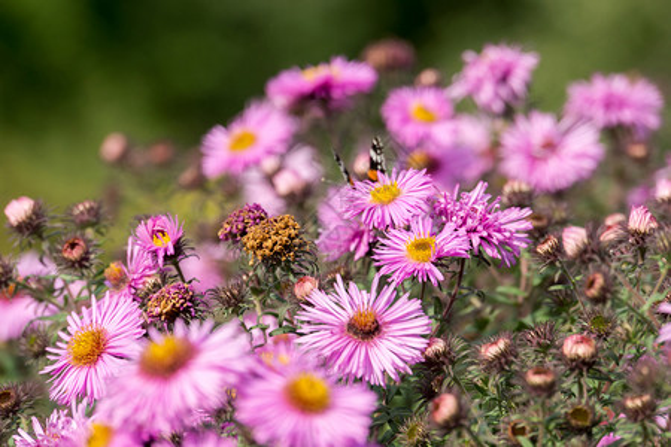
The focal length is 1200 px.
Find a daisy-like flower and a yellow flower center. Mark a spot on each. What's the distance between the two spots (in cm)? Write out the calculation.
Daisy-like flower: at (176, 377), depth ≈ 30.8 cm
Yellow flower center: at (166, 356), depth ≈ 31.2 cm
Difference in the image plane ≈ 0.6 cm
Depth difference = 31.2 − 30.8 = 0.4 cm
Straight-line distance = √(difference in the image plane² + depth difference²) = √(0.6² + 0.4²) = 0.7 cm
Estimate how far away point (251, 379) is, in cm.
31.0
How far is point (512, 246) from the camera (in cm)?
38.8
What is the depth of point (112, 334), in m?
0.366
